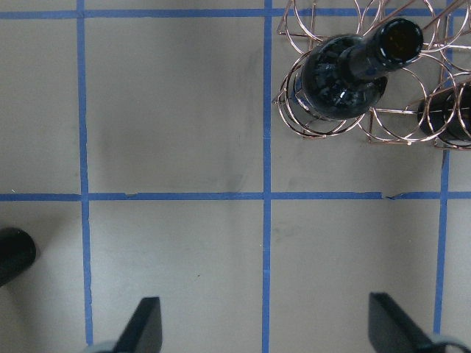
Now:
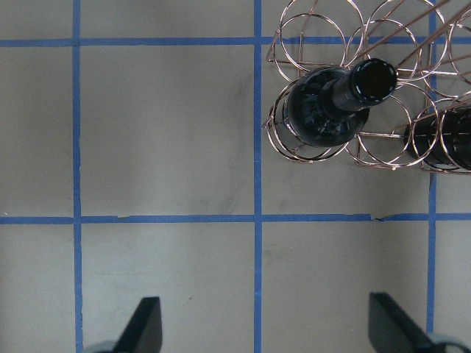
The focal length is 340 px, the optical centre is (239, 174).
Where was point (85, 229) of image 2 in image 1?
[92, 206]
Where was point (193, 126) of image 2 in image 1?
[201, 101]
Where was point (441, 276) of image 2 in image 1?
[451, 255]
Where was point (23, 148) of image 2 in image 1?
[28, 124]
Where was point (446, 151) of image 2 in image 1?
[463, 126]
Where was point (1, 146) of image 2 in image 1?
[7, 122]
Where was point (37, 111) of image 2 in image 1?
[42, 86]
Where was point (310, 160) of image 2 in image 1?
[324, 134]
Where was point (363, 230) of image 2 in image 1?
[373, 208]
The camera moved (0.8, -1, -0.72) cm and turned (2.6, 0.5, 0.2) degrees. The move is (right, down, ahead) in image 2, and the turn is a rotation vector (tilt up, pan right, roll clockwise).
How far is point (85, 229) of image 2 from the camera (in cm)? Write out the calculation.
Match in image 1: (92, 206)
Lens distortion: small
Corrected for the turn = (92, 206) rotated by (-2.6, -0.5, -0.2) degrees = (88, 222)
Disparity in y = 222 - 229 = -7 px, too small to triangulate
Depth ≈ 46.0 cm
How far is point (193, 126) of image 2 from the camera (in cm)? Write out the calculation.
Match in image 1: (201, 101)
Lens distortion: small
Corrected for the turn = (201, 101) rotated by (-2.6, -0.5, -0.2) degrees = (198, 117)
Disparity in y = 117 - 126 = -9 px, too small to triangulate
Depth ≈ 45.6 cm
